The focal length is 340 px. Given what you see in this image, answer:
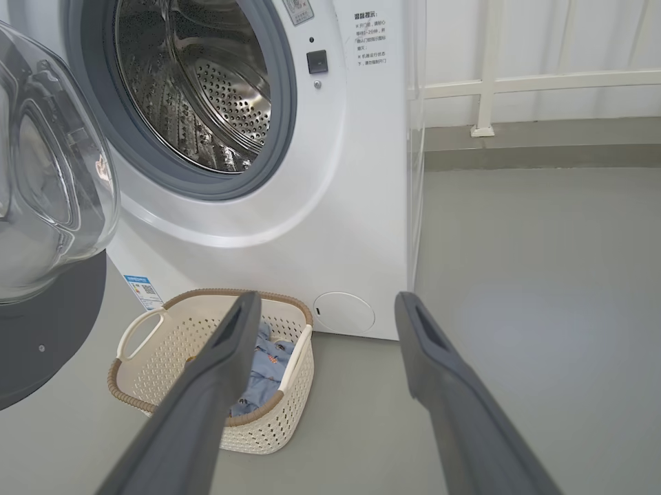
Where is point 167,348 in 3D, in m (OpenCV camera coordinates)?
(-0.274, 0.170, 0.562)

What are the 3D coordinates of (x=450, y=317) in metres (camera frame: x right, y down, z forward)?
(0.216, 0.128, 0.626)

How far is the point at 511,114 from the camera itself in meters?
1.146

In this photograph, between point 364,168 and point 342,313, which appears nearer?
point 364,168

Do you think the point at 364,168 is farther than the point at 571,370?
No

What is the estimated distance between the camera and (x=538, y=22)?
0.937 meters

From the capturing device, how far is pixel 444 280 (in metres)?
0.707

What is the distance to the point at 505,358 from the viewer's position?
546mm

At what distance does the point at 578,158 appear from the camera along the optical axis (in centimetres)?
98.3

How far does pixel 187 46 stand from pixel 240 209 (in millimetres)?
422

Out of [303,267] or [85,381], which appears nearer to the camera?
[303,267]

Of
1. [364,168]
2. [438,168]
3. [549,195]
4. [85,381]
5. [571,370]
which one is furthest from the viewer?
[438,168]

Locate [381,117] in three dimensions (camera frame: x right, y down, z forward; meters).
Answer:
(0.053, -0.137, 0.361)

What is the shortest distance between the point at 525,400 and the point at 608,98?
41.86 inches

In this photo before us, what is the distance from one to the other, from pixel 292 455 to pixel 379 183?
38.6 centimetres

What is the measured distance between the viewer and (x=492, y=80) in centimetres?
102.1

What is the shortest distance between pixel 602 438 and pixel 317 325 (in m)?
0.423

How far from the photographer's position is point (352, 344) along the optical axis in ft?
2.002

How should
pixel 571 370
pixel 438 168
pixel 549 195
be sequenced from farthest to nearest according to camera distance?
pixel 438 168
pixel 549 195
pixel 571 370

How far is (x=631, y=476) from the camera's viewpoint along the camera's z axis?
0.394 meters

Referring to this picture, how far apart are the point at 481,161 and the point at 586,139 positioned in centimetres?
29.0

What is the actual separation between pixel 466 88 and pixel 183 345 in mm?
1046

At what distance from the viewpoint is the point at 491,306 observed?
635 mm
